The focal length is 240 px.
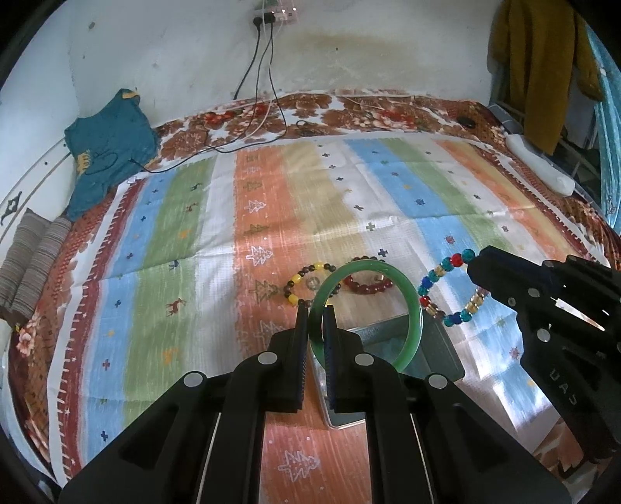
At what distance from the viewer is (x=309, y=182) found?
0.498m

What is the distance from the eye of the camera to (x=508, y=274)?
0.094 m

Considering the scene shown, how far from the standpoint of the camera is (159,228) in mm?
416

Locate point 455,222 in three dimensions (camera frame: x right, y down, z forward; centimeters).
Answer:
(27.9, -6.6, 41.3)

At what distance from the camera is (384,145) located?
25.18 inches

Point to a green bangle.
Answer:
(415, 309)

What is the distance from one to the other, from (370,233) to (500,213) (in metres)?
0.368

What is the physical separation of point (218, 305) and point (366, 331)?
0.657 feet

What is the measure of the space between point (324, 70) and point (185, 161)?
0.664 meters

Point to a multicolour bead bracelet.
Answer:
(450,294)

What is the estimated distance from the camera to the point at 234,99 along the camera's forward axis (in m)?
0.796

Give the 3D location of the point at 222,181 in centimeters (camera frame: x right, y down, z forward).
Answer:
(-21.7, -17.4, 51.1)

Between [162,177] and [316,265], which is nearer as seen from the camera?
[316,265]

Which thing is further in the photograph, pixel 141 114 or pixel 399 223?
pixel 141 114

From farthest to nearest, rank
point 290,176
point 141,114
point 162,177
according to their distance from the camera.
point 141,114 > point 162,177 > point 290,176

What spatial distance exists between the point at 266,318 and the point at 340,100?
0.879 m

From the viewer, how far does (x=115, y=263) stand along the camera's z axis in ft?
1.165

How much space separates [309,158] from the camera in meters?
0.569

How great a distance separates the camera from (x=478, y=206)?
0.459 metres
